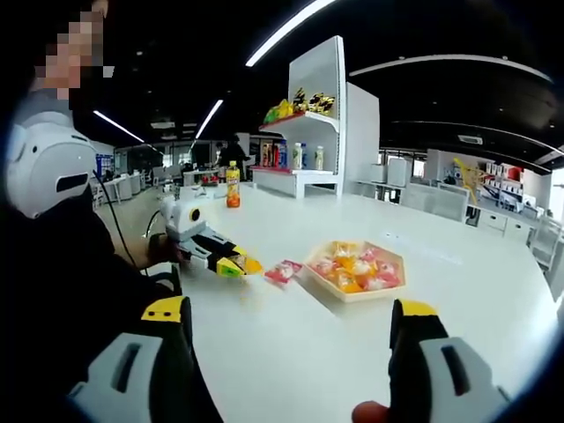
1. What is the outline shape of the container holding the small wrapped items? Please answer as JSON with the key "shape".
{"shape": "polygonal"}
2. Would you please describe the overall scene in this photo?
The photo shows a large white table in an open indoor space with a dark ceiling and bright strip lights. On the table are a container of small wrapped items, a bottle and a white shelf unit holding various goods. Robot parts are visible on the left, and gripper fingers with yellow markings reach in from the bottom edge.
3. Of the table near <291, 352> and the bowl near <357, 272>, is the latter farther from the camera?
Yes
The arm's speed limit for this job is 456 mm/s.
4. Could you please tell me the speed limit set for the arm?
456 mm/s
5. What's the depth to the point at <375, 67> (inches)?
Around 80.2 inches.
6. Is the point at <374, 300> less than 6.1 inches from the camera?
No
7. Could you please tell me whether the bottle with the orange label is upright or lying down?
The bottle is standing upright on the table.
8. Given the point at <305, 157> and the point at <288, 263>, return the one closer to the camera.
The point at <288, 263> is closer to the camera.
